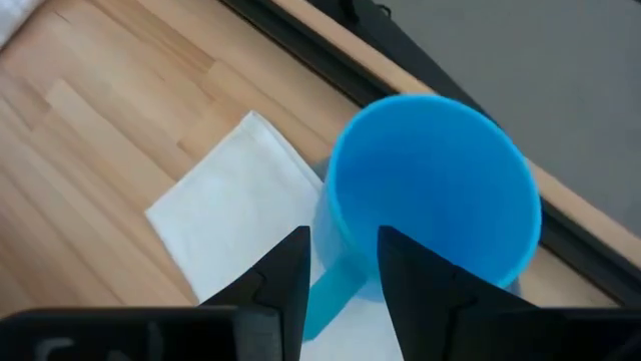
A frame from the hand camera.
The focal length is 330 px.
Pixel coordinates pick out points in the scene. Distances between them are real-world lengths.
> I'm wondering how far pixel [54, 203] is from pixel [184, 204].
Approx. 0.118 metres
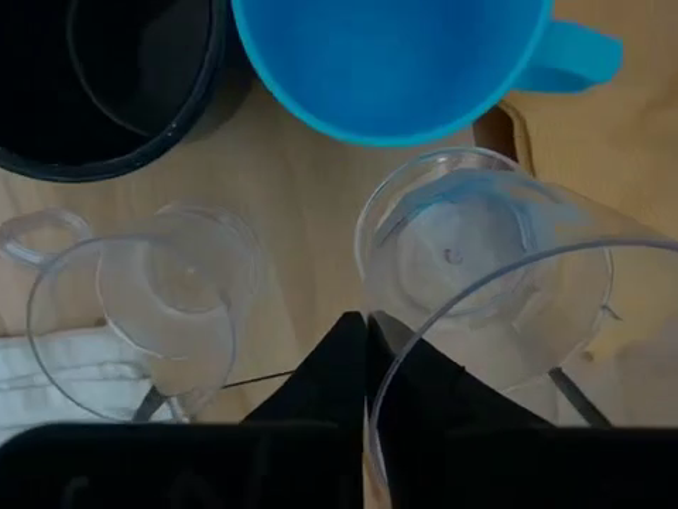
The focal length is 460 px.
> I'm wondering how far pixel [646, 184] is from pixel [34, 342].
Approx. 0.379 metres
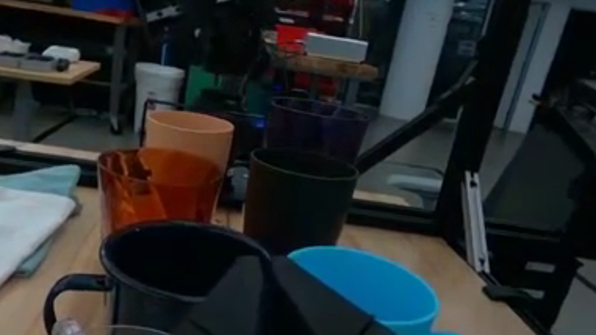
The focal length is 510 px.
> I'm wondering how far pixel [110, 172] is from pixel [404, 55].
Approx. 5.671 metres
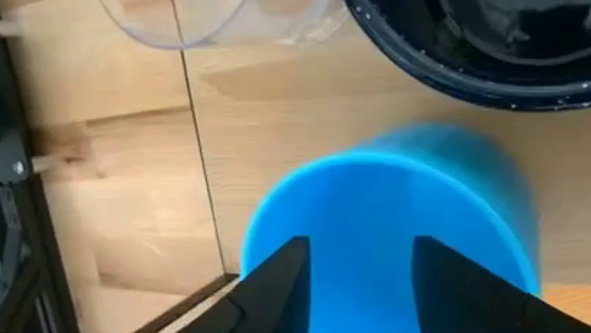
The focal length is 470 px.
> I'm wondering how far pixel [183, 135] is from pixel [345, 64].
Approx. 0.150 metres
